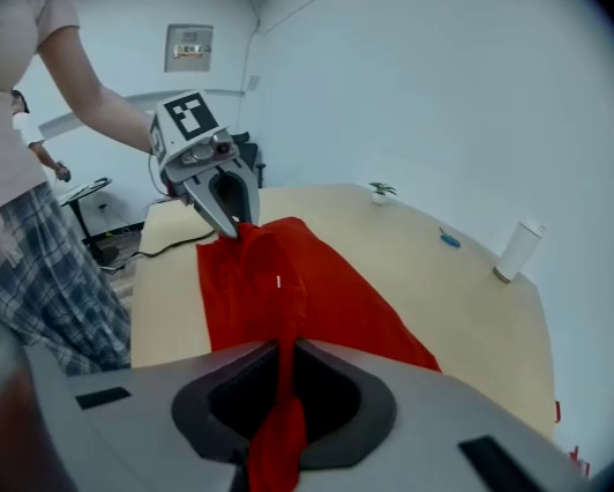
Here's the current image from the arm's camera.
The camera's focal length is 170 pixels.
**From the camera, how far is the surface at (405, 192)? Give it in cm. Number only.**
77.9

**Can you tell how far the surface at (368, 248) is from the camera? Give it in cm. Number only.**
38.2

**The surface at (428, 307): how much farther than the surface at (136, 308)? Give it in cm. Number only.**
9.1

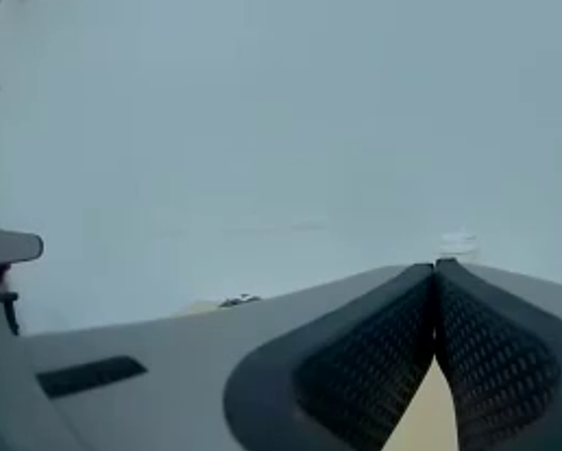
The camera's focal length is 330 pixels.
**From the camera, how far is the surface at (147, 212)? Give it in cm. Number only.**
122.5

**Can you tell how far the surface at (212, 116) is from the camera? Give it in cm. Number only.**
108.4

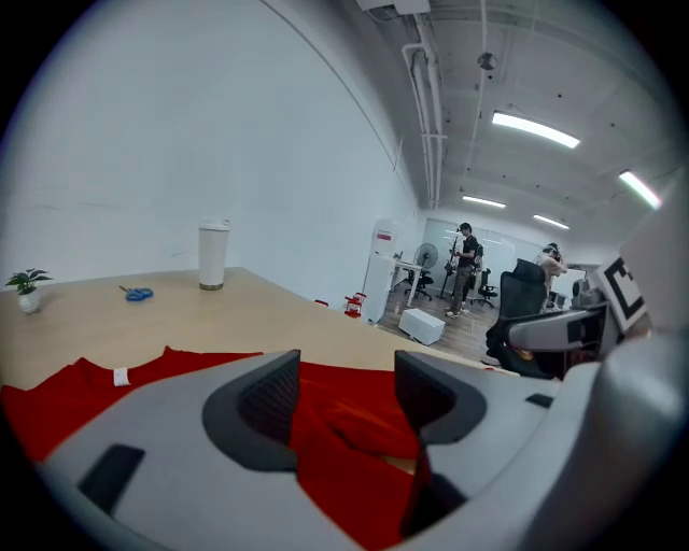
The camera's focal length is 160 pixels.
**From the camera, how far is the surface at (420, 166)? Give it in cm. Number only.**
297.6

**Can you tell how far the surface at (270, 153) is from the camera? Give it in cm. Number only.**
61.4

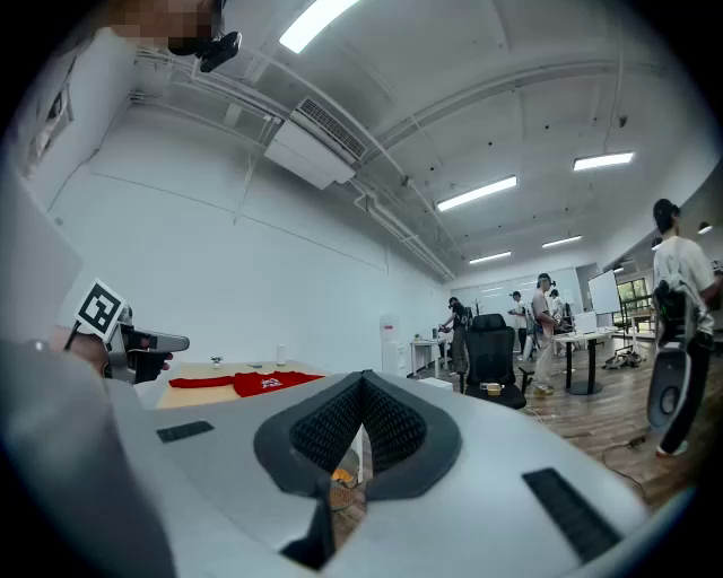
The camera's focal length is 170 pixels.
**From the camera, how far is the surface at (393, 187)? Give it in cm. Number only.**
293.7

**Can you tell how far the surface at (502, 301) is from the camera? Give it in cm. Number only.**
417.6

